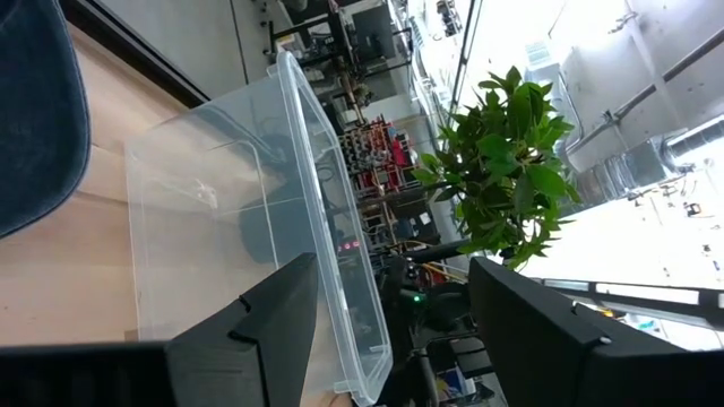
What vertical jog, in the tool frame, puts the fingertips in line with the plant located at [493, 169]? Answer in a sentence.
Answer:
Move the gripper 5.1 centimeters down.
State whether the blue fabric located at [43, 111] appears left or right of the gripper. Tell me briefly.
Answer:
Left, no doubt.
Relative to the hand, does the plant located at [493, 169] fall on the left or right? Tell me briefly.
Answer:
My answer: right.
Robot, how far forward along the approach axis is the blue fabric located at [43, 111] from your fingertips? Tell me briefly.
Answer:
About 8.7 centimeters.
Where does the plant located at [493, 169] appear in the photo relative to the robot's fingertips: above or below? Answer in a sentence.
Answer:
In the photo, the plant located at [493, 169] is above the robot's fingertips.
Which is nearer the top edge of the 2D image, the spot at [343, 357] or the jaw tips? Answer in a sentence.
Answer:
The jaw tips are nearer the top of the 2D image than the spot at [343, 357].
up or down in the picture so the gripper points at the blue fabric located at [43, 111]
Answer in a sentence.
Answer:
I'd say up.
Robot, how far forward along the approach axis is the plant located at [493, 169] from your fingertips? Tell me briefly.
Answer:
32.8 centimeters in the pointing direction.
